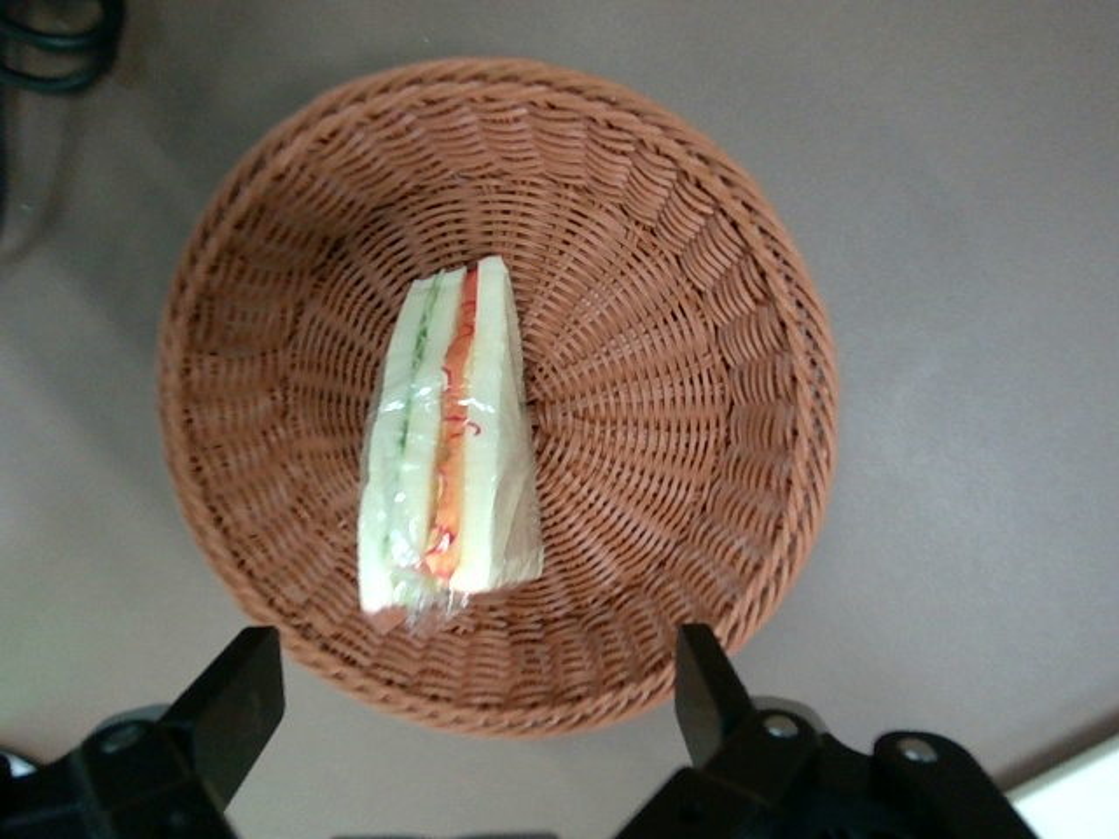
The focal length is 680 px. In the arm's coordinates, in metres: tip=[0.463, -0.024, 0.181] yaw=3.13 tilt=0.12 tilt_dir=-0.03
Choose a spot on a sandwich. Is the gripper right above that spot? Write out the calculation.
Sandwich: at (446, 458)
Going straight down, the gripper lands at: (577, 481)
Error right in the image ≈ -0.039 m
Error up in the image ≈ 0.029 m
Image right, in the arm's axes = (cos(yaw), sin(yaw)) = (cos(3.13), sin(3.13)) = (-1.000, 0.012)
Image up, in the arm's axes = (-sin(yaw), cos(yaw)) = (-0.012, -1.000)
Move = error right · image right + error up · image up = -0.039 · (-1.000, 0.012) + 0.029 · (-0.012, -1.000) = (0.039, -0.029) m
Goal = tip + move = (0.463, -0.024) + (0.039, -0.029) = (0.502, -0.053) m
Distance to move = √(0.039² + (-0.029)²) = 0.049 m
Lined up (within 0.02 m)? 0.049 ≥ 0.02, so no
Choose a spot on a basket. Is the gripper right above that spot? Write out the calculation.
Basket: at (700, 350)
Going straight down, the gripper lands at: (577, 481)
Error right in the image ≈ 0.057 m
Error up in the image ≈ 0.062 m
Image right, in the arm's axes = (cos(yaw), sin(yaw)) = (cos(3.13), sin(3.13)) = (-1.000, 0.012)
Image up, in the arm's axes = (-sin(yaw), cos(yaw)) = (-0.012, -1.000)
Move = error right · image right + error up · image up = 0.057 · (-1.000, 0.012) + 0.062 · (-0.012, -1.000) = (-0.058, -0.061) m
Goal = tip + move = (0.463, -0.024) + (-0.058, -0.061) = (0.405, -0.085) m
Distance to move = √((-0.058)² + (-0.061)²) = 0.084 m
Lined up (within 0.02 m)? 0.084 ≥ 0.02, so no
